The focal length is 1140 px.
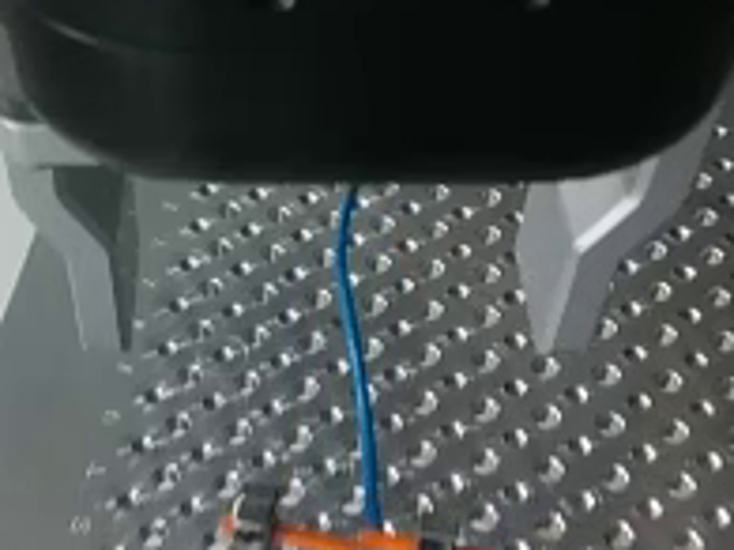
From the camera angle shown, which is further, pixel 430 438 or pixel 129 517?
pixel 430 438

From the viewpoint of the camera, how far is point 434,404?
39.1 centimetres

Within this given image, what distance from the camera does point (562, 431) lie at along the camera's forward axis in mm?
383

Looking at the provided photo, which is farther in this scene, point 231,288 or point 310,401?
point 231,288

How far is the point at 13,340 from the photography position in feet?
1.29

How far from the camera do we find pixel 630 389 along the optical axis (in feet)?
1.30

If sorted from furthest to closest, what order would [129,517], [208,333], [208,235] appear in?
[208,235] → [208,333] → [129,517]

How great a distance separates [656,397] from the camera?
0.39 metres

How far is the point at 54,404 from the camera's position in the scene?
37.8 centimetres

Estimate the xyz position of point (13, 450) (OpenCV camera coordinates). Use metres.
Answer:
(-0.115, 0.057, 0.365)

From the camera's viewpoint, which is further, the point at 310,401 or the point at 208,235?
the point at 208,235

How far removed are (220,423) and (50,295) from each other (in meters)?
0.08

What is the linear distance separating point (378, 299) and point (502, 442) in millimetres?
72

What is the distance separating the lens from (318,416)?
38.1 centimetres

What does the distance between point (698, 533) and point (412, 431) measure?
9.1 centimetres

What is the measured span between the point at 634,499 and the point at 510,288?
0.296 feet

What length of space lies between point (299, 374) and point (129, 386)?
0.06 metres

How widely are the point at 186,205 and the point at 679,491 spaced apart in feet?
0.67

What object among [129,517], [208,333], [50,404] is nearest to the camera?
[129,517]

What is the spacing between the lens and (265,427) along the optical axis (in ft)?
1.24

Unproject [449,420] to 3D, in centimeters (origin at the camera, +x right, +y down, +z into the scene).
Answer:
(2.7, 4.8, 38.3)

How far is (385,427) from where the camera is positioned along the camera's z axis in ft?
1.26

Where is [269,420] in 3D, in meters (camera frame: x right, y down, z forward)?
(-0.032, 0.048, 0.379)
